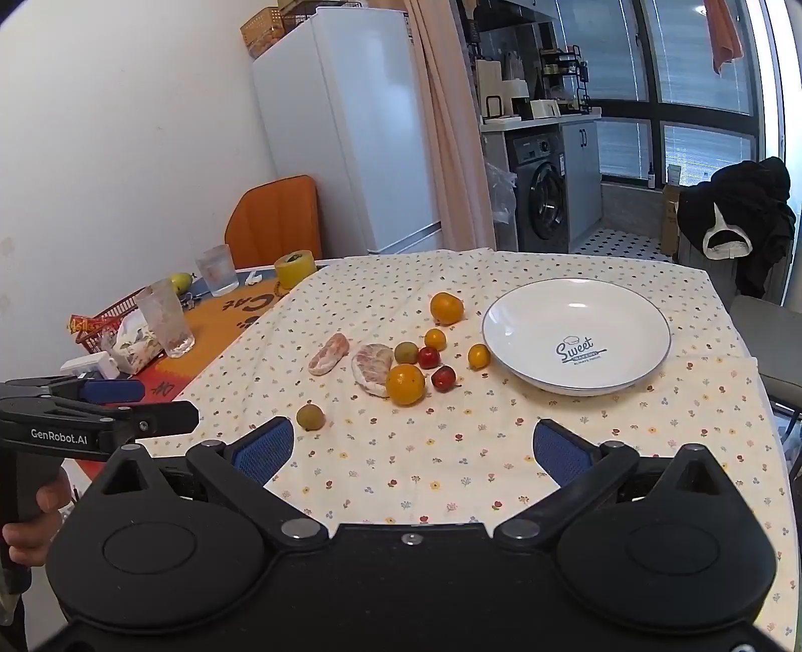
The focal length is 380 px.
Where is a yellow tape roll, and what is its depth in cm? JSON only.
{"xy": [296, 266], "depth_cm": 69.7}
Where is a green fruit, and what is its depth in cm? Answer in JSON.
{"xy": [182, 281], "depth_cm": 85.3}
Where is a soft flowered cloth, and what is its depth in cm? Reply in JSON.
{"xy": [449, 458], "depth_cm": 30.8}
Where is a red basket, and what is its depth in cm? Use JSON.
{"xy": [90, 340], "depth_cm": 56.2}
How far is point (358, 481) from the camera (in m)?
0.30
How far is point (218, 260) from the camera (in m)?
0.76
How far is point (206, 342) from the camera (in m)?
0.60
